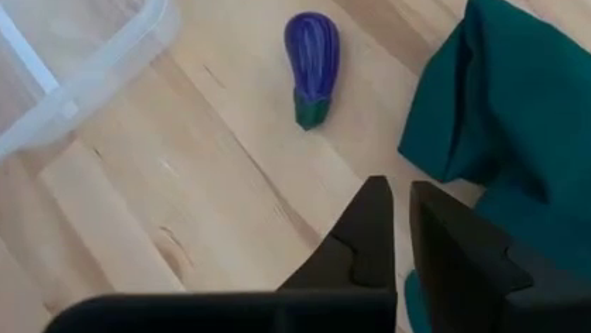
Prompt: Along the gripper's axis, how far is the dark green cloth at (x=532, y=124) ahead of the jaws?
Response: 13.1 centimetres

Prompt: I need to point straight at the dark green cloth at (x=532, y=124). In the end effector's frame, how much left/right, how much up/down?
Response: right: 8.5 centimetres, then down: 3.0 centimetres

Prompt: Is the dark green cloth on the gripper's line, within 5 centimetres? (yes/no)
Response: no

